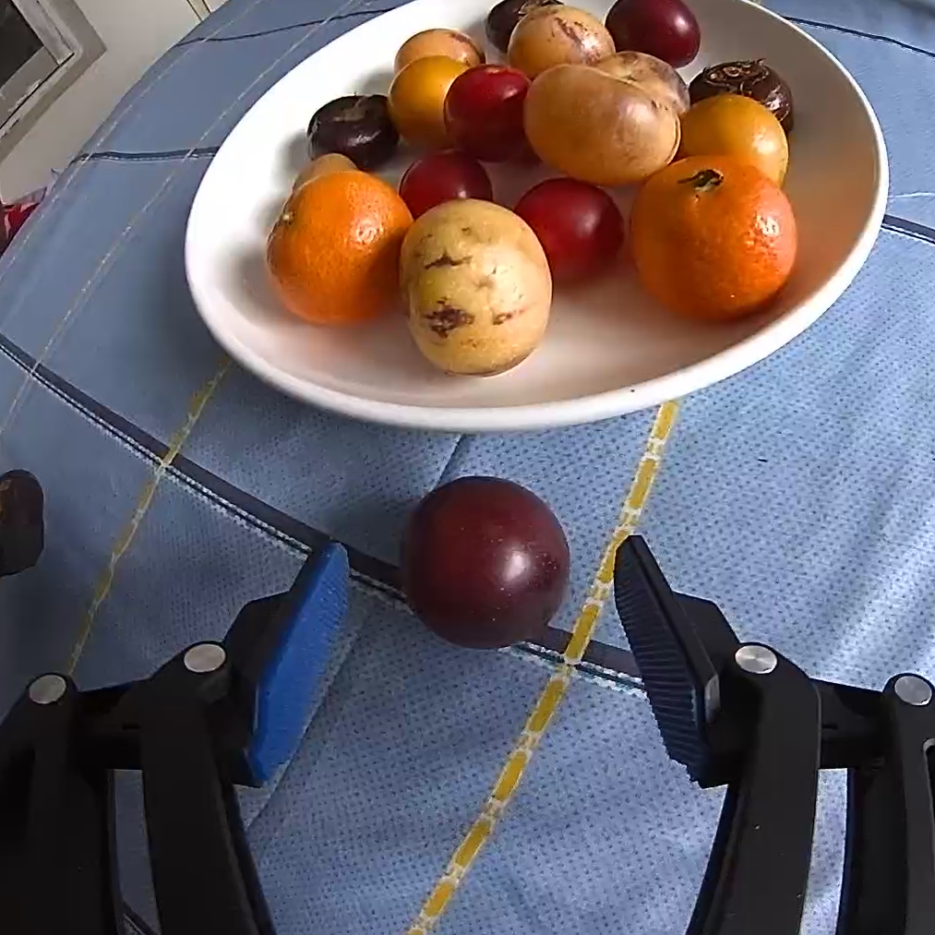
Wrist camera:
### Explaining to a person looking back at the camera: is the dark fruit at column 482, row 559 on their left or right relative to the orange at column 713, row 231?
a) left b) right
b)

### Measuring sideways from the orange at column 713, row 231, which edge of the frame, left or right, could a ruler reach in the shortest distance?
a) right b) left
a)

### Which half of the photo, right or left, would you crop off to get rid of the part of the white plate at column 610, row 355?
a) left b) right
b)

